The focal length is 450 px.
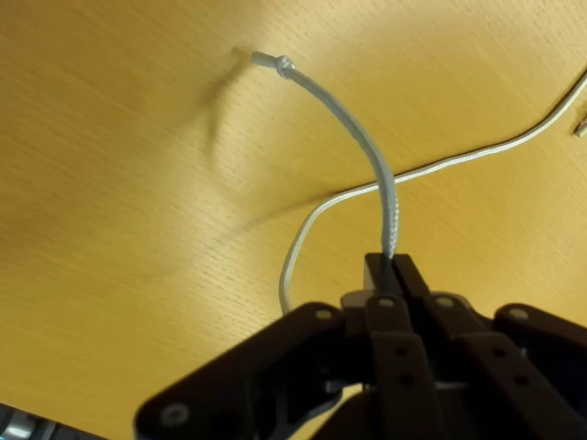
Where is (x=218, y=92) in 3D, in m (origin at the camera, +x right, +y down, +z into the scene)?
(-0.050, -0.086, 0.304)

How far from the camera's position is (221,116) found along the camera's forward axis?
31.0 centimetres

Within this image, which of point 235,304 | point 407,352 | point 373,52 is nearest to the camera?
point 407,352

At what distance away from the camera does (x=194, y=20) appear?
0.283m

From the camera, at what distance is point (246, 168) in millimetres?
331

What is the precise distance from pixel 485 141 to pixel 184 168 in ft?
0.840

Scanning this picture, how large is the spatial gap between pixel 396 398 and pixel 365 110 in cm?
28.7

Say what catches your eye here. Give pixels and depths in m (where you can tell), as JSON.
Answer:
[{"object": "rope", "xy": [458, 160]}, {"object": "table", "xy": [68, 214], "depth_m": 0.306}]

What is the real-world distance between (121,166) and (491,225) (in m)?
0.332

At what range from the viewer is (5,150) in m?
0.280

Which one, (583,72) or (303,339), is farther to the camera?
(583,72)

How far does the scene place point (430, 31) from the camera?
0.333 m

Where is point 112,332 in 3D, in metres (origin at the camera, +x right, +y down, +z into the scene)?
(-0.139, 0.086, 0.349)

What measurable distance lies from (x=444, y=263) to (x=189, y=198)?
0.814ft

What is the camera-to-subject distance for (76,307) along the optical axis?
0.333m

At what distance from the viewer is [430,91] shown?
353 mm

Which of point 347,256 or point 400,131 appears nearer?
point 400,131

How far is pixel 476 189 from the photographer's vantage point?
0.404 metres
